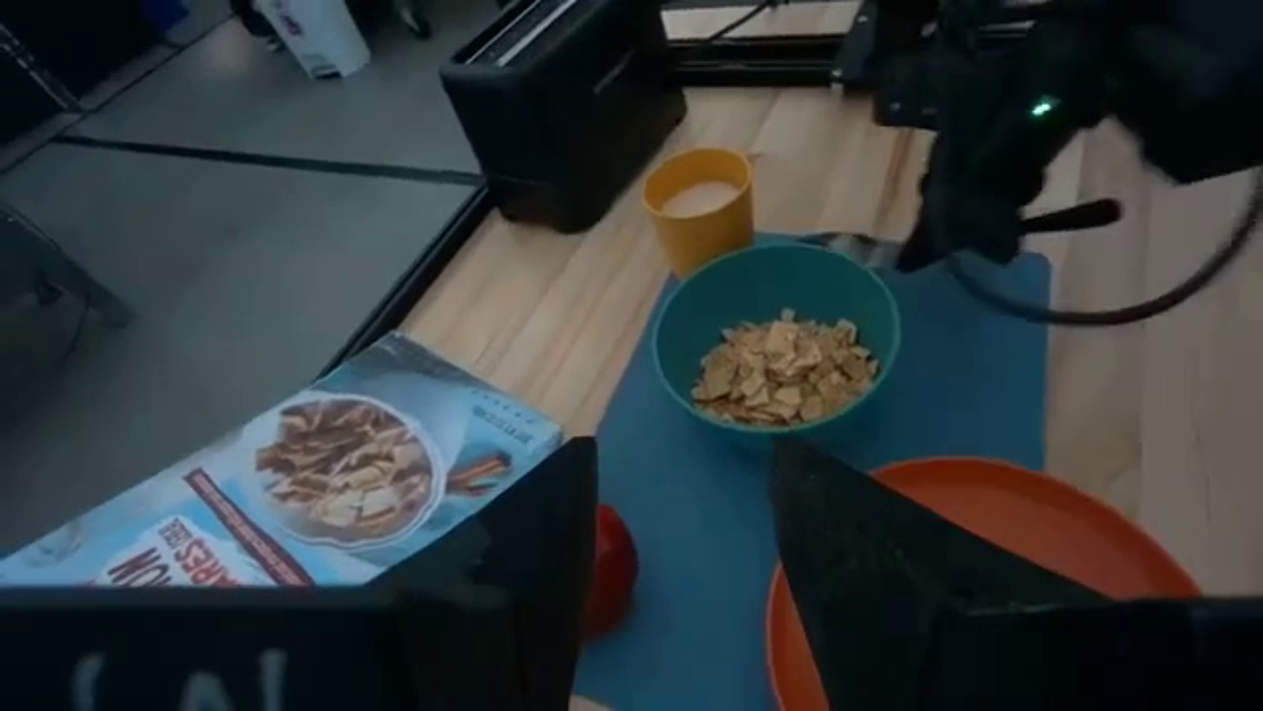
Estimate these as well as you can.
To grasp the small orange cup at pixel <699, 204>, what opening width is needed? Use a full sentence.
The small orange cup at pixel <699, 204> has a width of 7.8 centimeters.
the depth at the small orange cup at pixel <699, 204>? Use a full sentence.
The depth at the small orange cup at pixel <699, 204> is 47.6 centimeters.
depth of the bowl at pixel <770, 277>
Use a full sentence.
In this image, the depth of the bowl at pixel <770, 277> is roughly 46.2 centimeters.
